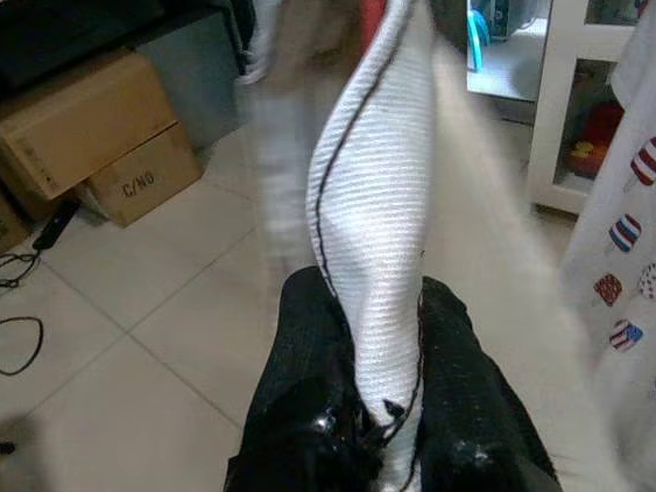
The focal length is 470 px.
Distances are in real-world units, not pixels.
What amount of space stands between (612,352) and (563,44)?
61.2 cm

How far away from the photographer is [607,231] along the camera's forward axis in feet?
1.86

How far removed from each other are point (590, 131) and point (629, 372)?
66.6cm

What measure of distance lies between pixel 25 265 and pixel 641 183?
155.8cm

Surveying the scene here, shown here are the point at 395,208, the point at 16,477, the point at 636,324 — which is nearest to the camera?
the point at 395,208

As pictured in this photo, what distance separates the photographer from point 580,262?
0.63 meters

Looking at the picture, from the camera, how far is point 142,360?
1.05m

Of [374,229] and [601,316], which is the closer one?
[374,229]

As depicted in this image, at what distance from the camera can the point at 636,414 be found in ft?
1.95

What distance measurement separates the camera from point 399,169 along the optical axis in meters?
0.06

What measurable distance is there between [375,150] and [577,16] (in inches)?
40.06

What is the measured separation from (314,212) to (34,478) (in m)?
1.10

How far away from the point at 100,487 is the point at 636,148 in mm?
995

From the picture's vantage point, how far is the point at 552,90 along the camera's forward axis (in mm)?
964

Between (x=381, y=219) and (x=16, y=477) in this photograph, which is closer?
(x=381, y=219)

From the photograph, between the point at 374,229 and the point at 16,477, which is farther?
the point at 16,477

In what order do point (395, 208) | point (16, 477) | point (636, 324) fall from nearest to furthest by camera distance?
point (395, 208) < point (636, 324) < point (16, 477)

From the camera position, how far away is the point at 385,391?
6.0cm

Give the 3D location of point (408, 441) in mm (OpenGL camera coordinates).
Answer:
(11, -26, -61)

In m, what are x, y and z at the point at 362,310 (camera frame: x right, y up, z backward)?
(0.005, -0.009, -0.061)

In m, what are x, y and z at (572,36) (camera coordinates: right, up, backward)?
(0.467, 0.399, -0.882)

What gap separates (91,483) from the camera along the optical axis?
868 mm

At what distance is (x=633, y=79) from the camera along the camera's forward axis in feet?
1.60
